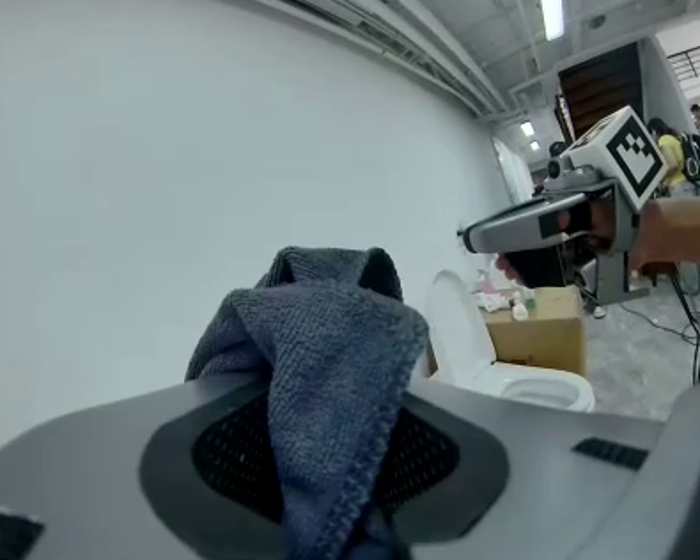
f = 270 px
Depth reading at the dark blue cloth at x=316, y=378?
approx. 7.9 cm

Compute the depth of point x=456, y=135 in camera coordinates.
approx. 245.7 cm

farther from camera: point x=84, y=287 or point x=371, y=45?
point x=371, y=45

